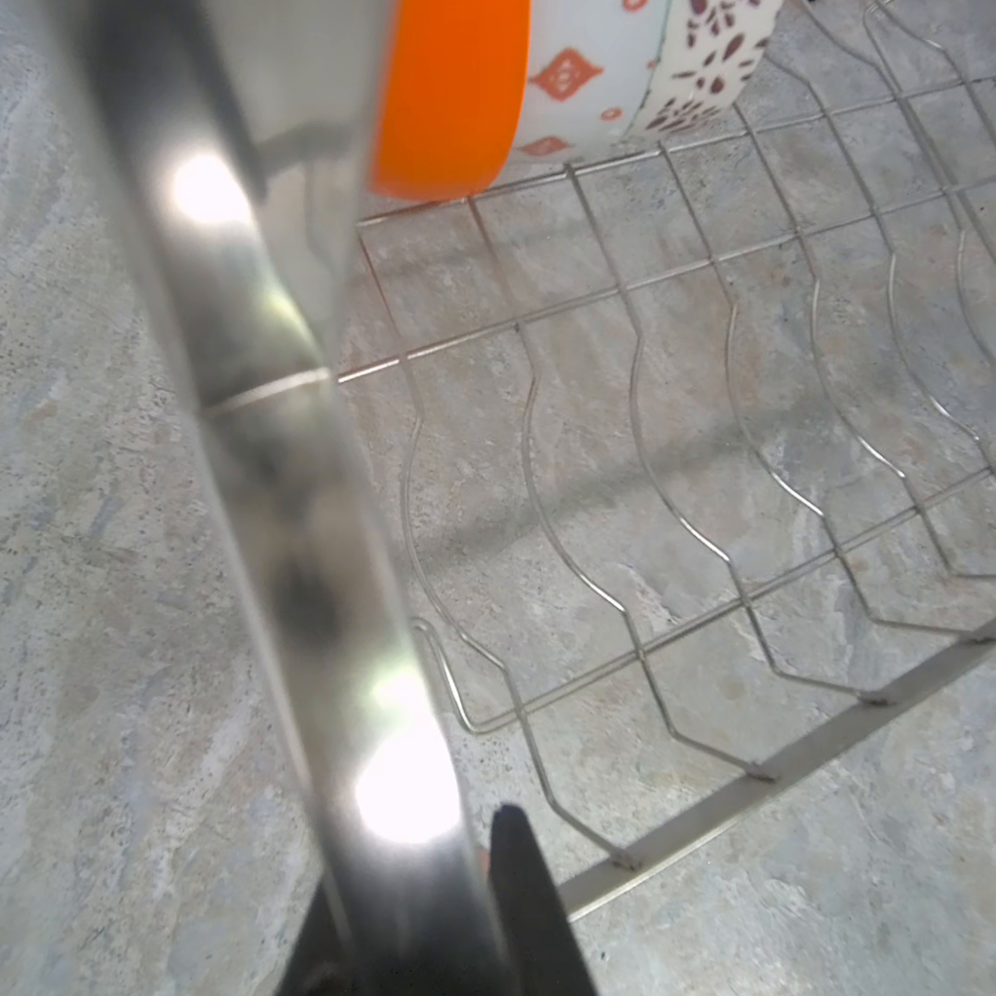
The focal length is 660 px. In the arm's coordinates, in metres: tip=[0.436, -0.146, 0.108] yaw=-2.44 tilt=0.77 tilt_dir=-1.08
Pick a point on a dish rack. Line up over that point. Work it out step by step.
Dish rack: pixel (767, 436)
Going straight down, the gripper lands at: (425, 848)
Gap right in the image ≈ 0.151 m
Gap up in the image ≈ 0.101 m
Image right, in the arm's axes = (cos(yaw), sin(yaw)) = (cos(-2.44), sin(-2.44)) = (-0.764, -0.645)
Image up, in the arm's axes = (-sin(yaw), cos(yaw)) = (0.645, -0.764)
Move = gap right × image right + gap up × image up = 0.151 × (-0.764, -0.645) + 0.101 × (0.645, -0.764) = (-0.050, -0.175) m
Goal = tip + move = (0.436, -0.146) + (-0.050, -0.175) = (0.386, -0.321) m
Distance to move = √((-0.050)² + (-0.175)²) = 0.182 m
Lined up before moving (within 0.02 m)? 0.182 ≥ 0.02, so no
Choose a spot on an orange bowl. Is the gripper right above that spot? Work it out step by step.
Orange bowl: pixel (461, 25)
Going straight down, the gripper lands at: (425, 848)
Gap right in the image ≈ 0.003 m
Gap up in the image ≈ 0.119 m
Image right, in the arm's axes = (cos(yaw), sin(yaw)) = (cos(-2.44), sin(-2.44)) = (-0.764, -0.645)
Image up, in the arm's axes = (-sin(yaw), cos(yaw)) = (0.645, -0.764)
Move = gap right × image right + gap up × image up = 0.003 × (-0.764, -0.645) + 0.119 × (0.645, -0.764) = (0.074, -0.093) m
Goal = tip + move = (0.436, -0.146) + (0.074, -0.093) = (0.510, -0.239) m
Distance to move = √(0.074² + (-0.093)²) = 0.119 m
Lined up (within 0.02 m)? 0.119 ≥ 0.02, so no
